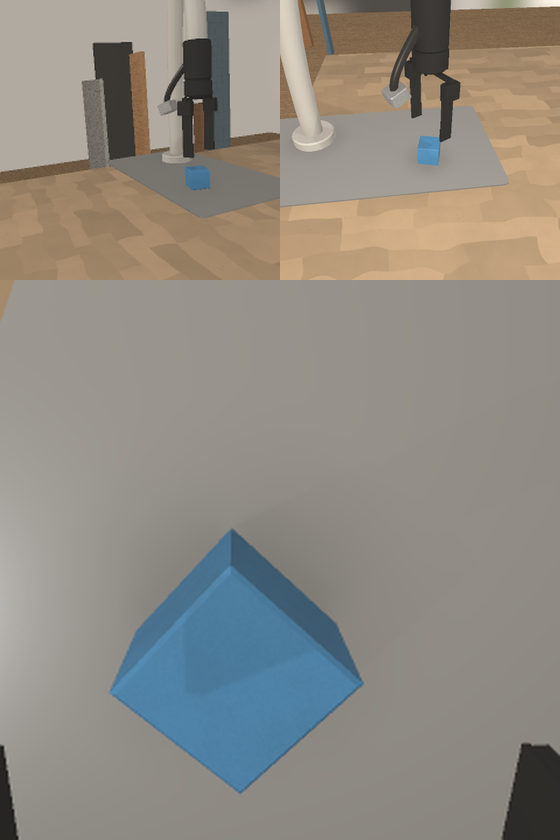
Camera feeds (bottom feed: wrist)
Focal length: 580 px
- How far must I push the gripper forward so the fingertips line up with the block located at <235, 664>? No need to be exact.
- 3 centimeters
